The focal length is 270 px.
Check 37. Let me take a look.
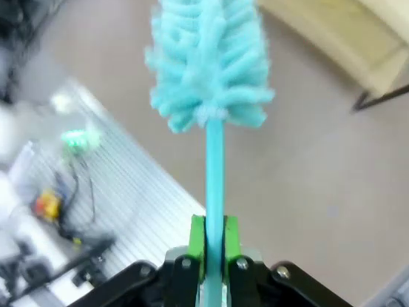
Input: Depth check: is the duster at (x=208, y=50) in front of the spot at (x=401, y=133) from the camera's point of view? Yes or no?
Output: yes
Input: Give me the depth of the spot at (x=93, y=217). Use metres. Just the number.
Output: 0.838
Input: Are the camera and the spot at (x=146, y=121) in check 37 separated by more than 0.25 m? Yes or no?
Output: yes
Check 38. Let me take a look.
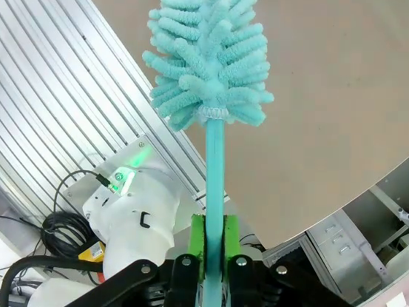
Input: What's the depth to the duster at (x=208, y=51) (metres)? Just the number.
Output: 0.126
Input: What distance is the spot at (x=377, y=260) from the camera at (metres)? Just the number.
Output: 1.073
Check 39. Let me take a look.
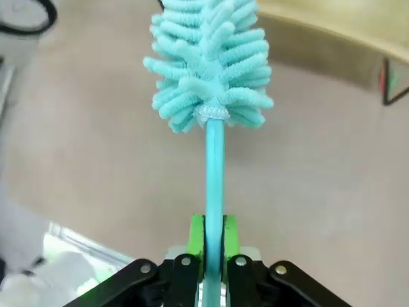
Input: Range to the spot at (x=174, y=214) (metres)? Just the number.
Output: 0.459
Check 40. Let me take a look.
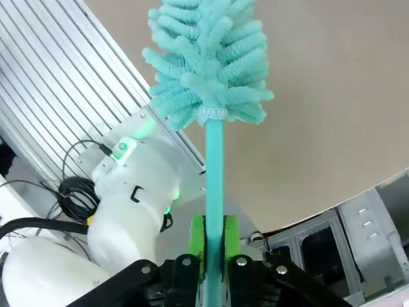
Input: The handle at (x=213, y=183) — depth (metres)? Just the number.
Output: 0.129
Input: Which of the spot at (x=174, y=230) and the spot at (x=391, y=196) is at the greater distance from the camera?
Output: spot at (x=391, y=196)
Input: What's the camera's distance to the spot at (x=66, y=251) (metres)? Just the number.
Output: 0.303
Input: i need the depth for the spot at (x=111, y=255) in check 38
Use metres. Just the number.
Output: 0.358
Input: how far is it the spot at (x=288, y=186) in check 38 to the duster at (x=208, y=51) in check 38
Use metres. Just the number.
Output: 0.357
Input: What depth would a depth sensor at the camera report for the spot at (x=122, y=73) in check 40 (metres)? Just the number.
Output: 0.482
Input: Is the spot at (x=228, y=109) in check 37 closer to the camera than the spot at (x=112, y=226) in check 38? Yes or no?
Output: yes
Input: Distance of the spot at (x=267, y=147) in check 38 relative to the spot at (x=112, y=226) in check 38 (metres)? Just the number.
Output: 0.287
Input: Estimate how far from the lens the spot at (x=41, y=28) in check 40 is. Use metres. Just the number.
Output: 0.439
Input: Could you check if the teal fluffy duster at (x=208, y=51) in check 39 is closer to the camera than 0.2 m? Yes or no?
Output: yes
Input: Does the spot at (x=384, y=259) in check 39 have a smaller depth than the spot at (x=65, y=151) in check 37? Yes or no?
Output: yes
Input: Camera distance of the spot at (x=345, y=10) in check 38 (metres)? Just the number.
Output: 0.325
